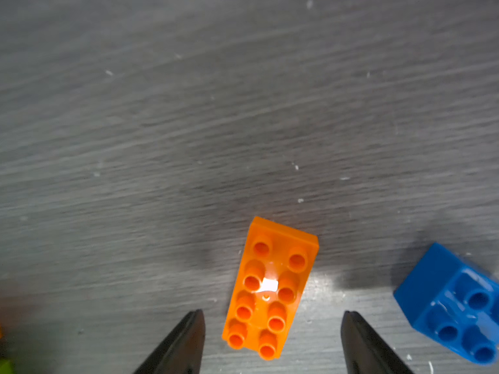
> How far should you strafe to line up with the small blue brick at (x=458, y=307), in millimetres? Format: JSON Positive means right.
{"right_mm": 68}
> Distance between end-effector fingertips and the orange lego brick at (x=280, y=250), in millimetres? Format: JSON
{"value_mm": 29}
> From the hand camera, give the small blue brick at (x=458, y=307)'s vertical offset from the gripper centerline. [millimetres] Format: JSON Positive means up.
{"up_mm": 15}
